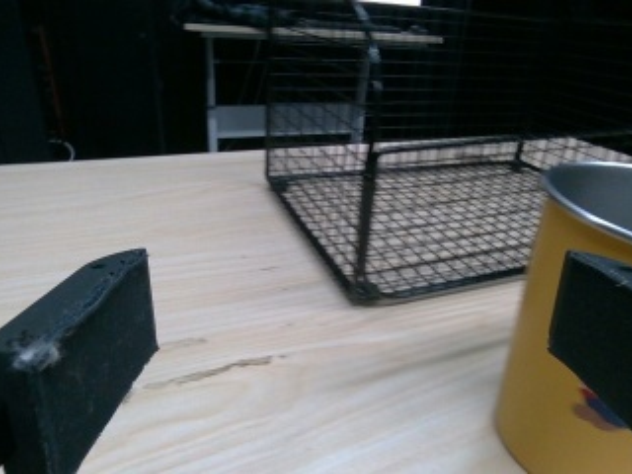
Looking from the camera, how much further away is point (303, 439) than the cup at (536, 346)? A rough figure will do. 1 inch.
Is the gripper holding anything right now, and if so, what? Nothing that can be seen
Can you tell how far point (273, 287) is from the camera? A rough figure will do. 11 inches.
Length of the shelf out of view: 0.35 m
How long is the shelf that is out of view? The shelf is 0.35 m long.
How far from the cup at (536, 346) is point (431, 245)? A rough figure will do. 7 inches.
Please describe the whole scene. A black wire mesh basket and a yellow metal mug stand on a light wood-patterned tabletop. Two dark gripper fingers show at the left and right edges. Behind the table, another table stands against a dark background.
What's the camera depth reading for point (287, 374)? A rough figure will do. 8 inches.
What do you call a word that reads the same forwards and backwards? A palindrome
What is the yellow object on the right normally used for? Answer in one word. Drinking
